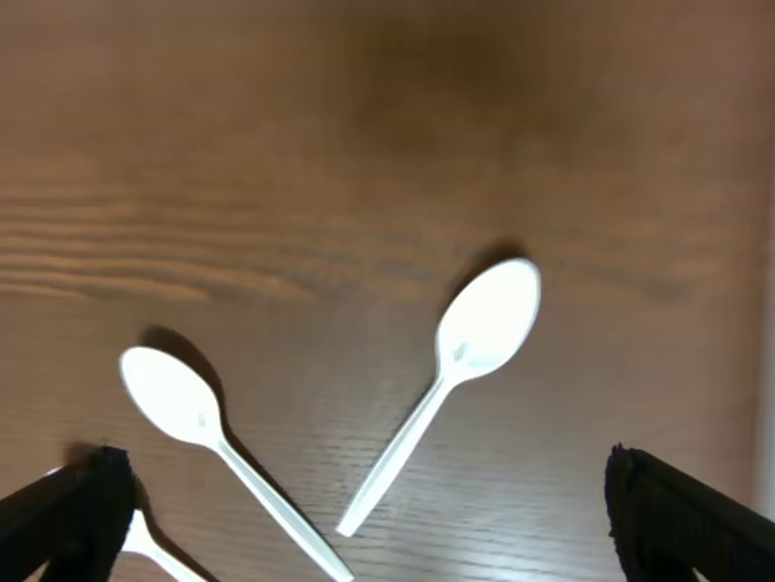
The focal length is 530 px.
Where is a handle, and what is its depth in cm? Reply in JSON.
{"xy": [389, 463], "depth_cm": 27.1}
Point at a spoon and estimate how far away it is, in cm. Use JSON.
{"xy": [486, 320], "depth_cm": 25.0}
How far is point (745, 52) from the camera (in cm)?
23.8
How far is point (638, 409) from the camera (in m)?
0.25
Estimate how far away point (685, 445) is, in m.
0.25
